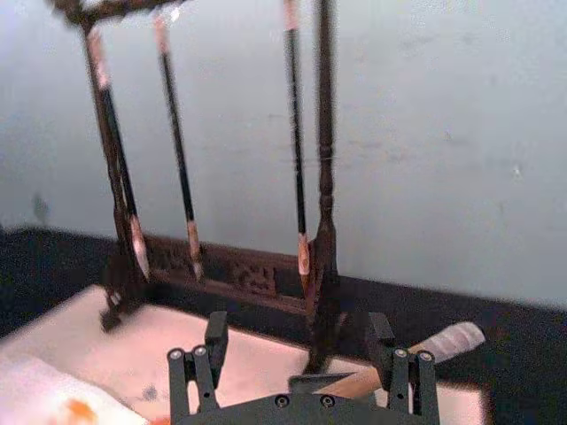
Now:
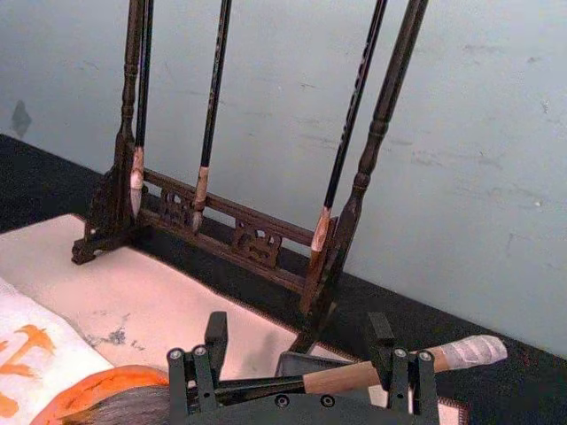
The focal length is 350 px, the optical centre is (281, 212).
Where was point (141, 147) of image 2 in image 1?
[135, 216]
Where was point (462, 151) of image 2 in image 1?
[430, 139]
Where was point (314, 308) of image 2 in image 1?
[316, 326]
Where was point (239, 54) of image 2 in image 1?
[206, 103]
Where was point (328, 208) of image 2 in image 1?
[303, 234]
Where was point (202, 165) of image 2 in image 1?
[188, 220]
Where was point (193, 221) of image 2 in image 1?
[195, 271]
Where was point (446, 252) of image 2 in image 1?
[445, 237]
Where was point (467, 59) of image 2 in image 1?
[408, 54]
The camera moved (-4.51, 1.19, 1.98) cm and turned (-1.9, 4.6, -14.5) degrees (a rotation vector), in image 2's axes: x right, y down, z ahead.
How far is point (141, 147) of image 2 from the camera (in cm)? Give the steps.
Same point in image 1: (135, 216)
Lens distortion: small
Corrected for the turn = (135, 216) rotated by (1.9, -4.6, 14.5) degrees = (106, 163)
Disparity in x = 106 - 141 = -35 px
Pixels from centre = 106 - 281 = -175 px
Depth = (focal length * move right - pixels from centre * move ahead) / disparity = (350 * (-4.51) - (-175) * 1.98) / (-35) = (-1578.5 - (-346.5)) / (-35) = -1232 / (-35) = 35.2 cm
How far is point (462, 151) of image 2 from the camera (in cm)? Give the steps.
Same point in image 1: (430, 139)
Lens distortion: small
Corrected for the turn = (430, 139) rotated by (1.9, -4.6, 14.5) degrees = (413, 165)
Disparity in x = 413 - 462 = -49 px
Pixels from centre = 413 - 281 = 132 px
Depth = (focal length * move right - pixels from centre * move ahead) / disparity = (350 * (-4.51) - 132 * 1.98) / (-49) = (-1578.5 - 261.36) / (-49) = -1839.86 / (-49) = 37.5 cm
